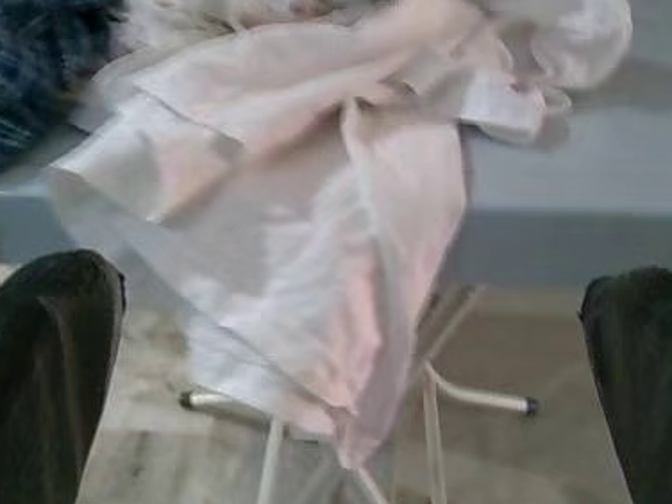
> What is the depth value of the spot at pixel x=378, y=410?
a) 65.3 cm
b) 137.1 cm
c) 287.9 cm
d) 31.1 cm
d)
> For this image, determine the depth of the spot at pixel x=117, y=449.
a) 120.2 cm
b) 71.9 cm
a)
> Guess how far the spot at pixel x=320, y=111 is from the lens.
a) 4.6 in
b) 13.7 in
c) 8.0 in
b)
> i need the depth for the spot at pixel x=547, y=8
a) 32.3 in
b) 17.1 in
b)
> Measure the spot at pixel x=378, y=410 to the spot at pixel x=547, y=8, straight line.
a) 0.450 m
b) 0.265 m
b)
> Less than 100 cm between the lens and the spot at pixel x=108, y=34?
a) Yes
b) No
a)
